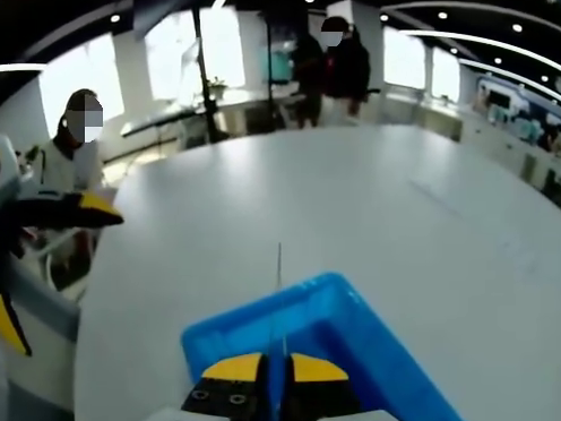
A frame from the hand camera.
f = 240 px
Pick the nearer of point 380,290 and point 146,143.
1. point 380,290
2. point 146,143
1
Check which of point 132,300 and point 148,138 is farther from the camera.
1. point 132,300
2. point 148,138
2
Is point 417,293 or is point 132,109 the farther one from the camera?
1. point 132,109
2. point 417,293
1
